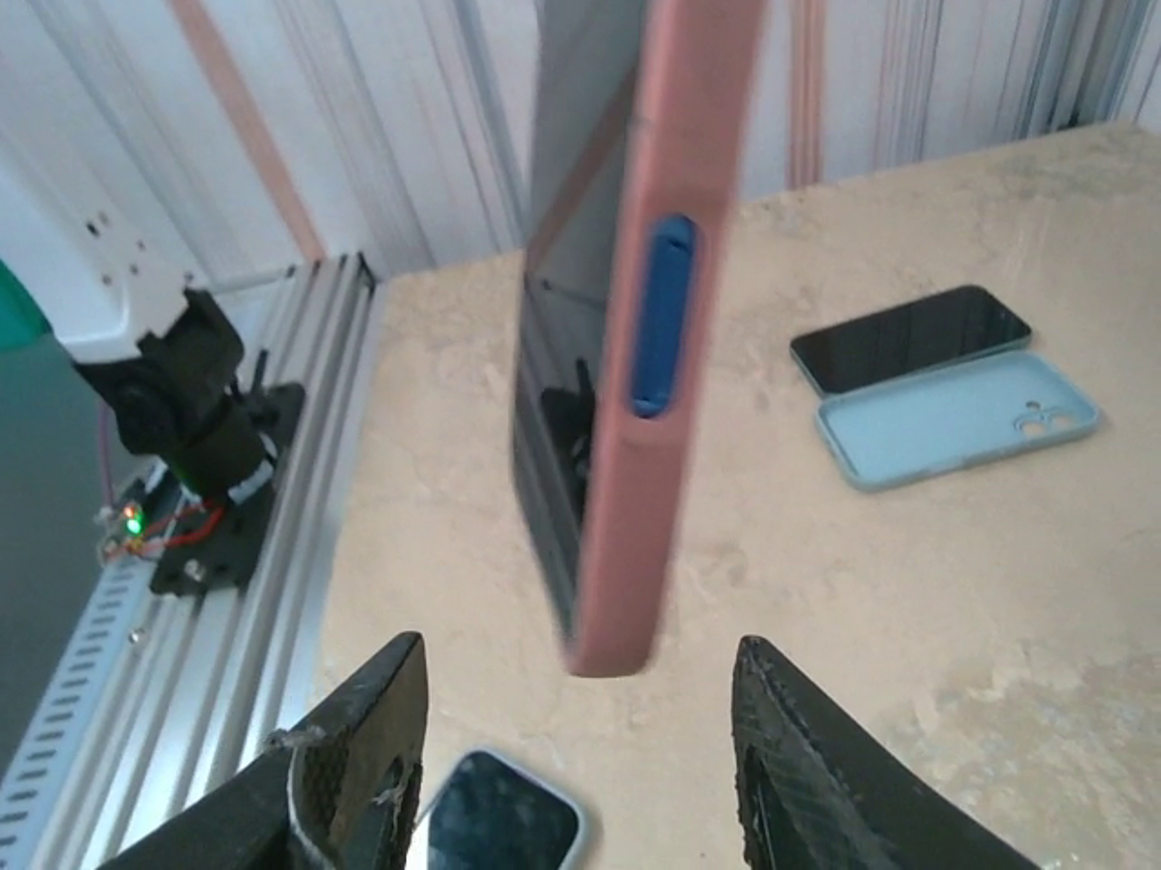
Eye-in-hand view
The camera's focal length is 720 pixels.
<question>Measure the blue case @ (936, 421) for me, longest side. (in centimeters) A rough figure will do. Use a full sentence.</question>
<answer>Judging from the image, the blue case @ (936, 421) is about 16 centimeters long.</answer>
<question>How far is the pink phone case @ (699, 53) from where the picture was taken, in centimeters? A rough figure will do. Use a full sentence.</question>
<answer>Relative to the camera, the pink phone case @ (699, 53) sits at a depth of 7 centimeters.</answer>
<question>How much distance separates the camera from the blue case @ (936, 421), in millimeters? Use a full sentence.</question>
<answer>In camera coordinates, the blue case @ (936, 421) has a depth of 442 millimeters.</answer>
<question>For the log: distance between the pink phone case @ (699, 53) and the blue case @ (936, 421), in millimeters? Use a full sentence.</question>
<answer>The segment joining the pink phone case @ (699, 53) and the blue case @ (936, 421) has a length of 432 millimeters.</answer>
